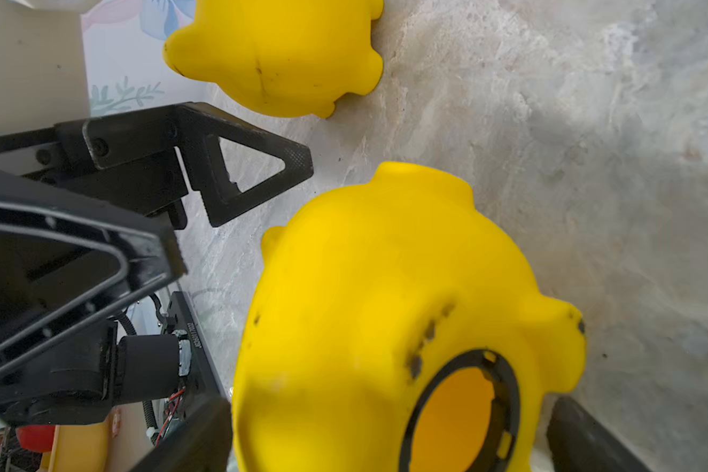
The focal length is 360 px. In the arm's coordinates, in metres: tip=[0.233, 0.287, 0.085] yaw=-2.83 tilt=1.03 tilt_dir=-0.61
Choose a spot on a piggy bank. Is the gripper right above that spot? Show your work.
Piggy bank: at (275, 40)
Where the gripper would land: (396, 417)
Gap right in the image: about -0.091 m
Gap up in the image: about 0.163 m
Image right, in the arm's axes = (cos(yaw), sin(yaw)) = (cos(-2.83), sin(-2.83)) = (-0.952, -0.307)
Image up, in the arm's axes = (-sin(yaw), cos(yaw)) = (0.307, -0.952)
Move = gap right * image right + gap up * image up = -0.091 * (-0.952, -0.307) + 0.163 * (0.307, -0.952) = (0.137, -0.127) m
Target = tip + move = (0.233, 0.287) + (0.137, -0.127) = (0.370, 0.160) m
Distance to move = sqrt(0.137^2 + (-0.127)^2) = 0.187 m
Lined up (within 0.02 m)? 0.187 >= 0.02, so no
